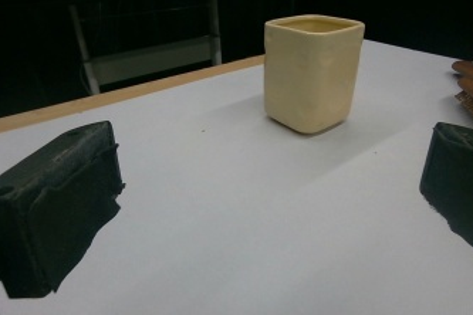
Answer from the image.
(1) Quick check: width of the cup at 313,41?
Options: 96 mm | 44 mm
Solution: 96 mm
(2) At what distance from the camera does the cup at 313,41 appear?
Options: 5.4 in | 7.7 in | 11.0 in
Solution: 11.0 in
